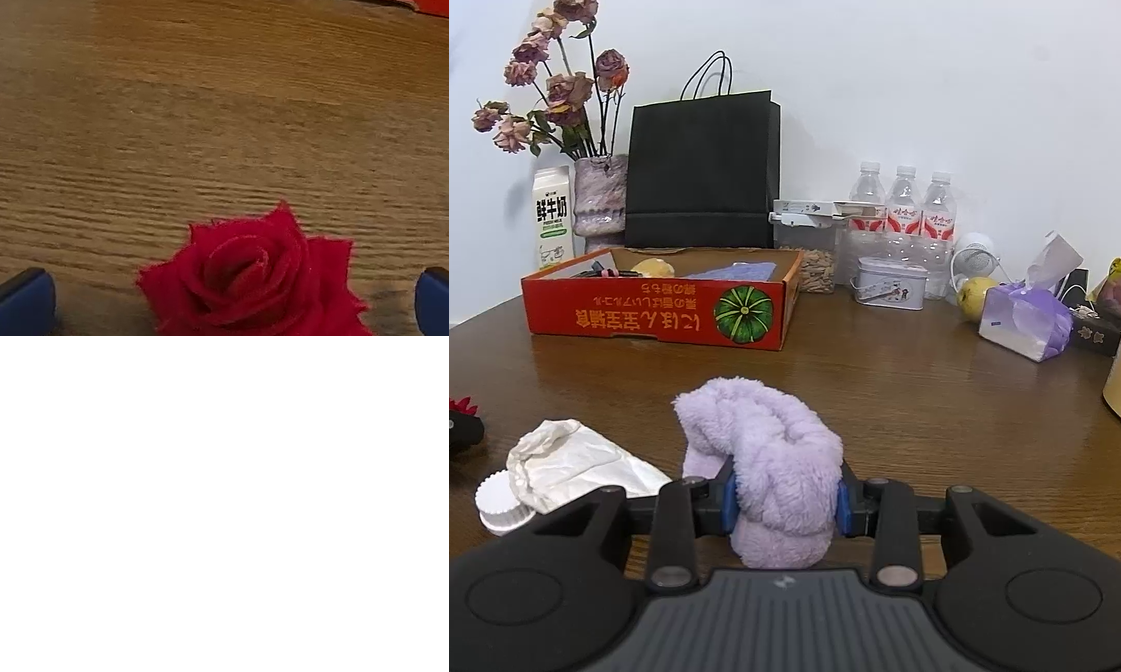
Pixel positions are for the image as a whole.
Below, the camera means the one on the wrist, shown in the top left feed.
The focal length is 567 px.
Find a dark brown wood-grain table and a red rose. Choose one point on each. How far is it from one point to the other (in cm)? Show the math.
Dark brown wood-grain table: pixel (11, 98), depth ≈ 22.9 cm
Red rose: pixel (254, 306), depth ≈ 12.8 cm
Difference across the image ≈ 11.5 cm
Depth difference = 22.9 - 12.8 = 10.1 cm
Straight-line distance = sqrt(difference across the image^2 + depth difference^2) = sqrt(11.5^2 + 10.1^2) = 15.3 cm
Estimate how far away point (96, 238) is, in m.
0.18
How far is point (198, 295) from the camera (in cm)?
13.1
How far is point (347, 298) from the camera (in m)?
0.14
